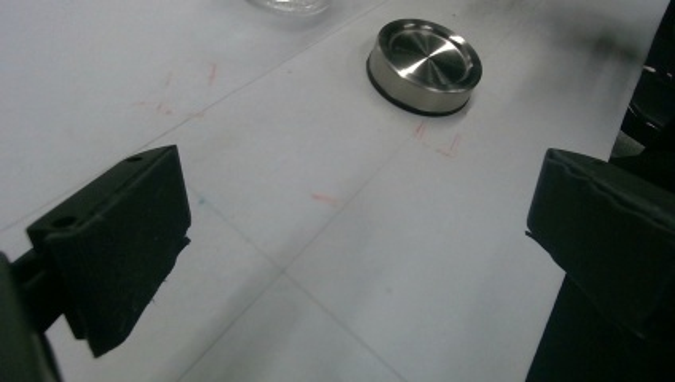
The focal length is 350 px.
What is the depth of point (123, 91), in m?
0.183
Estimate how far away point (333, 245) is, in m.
0.162
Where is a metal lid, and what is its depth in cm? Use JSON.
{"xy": [425, 66], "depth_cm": 21.6}
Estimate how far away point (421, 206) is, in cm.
18.4
